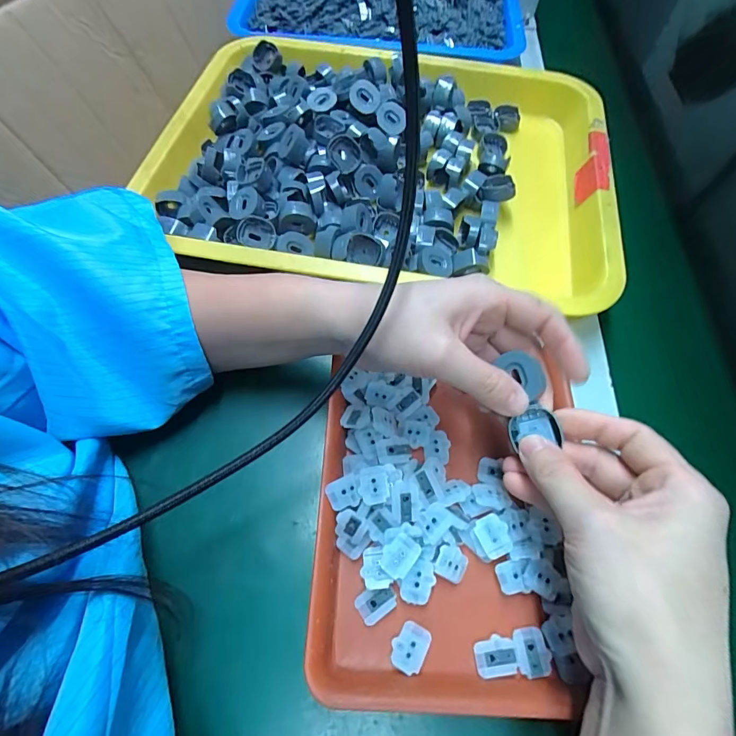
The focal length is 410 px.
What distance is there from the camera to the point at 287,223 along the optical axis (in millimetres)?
317

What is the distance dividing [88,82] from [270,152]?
0.663ft

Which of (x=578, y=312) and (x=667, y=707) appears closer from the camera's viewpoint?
(x=667, y=707)

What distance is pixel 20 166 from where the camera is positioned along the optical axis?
13.51 inches

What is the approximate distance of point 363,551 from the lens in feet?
0.764

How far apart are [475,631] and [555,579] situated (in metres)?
0.052

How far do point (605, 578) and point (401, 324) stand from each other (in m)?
0.130

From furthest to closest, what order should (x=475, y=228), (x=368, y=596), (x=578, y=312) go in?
(x=475, y=228) → (x=578, y=312) → (x=368, y=596)

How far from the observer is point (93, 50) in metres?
0.397

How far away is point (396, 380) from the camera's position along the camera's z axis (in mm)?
278

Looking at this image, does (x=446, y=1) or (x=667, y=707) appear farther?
(x=446, y=1)

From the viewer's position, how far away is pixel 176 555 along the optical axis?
0.774 feet

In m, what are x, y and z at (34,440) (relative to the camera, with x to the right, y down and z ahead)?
(-0.172, 0.037, 0.212)

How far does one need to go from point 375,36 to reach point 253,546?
0.517 meters

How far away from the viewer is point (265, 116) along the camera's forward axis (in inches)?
15.18

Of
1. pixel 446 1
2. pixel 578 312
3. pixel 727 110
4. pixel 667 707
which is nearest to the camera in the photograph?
pixel 667 707

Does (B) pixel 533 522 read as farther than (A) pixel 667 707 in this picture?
Yes

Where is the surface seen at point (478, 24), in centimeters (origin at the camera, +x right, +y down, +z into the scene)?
(12.1, -37.7, 45.3)

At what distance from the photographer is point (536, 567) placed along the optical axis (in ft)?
0.727

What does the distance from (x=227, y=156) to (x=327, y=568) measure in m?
0.334

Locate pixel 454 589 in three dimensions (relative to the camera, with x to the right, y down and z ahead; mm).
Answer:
(49, 125, 233)

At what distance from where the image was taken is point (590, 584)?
0.157m

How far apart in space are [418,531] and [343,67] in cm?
44.8
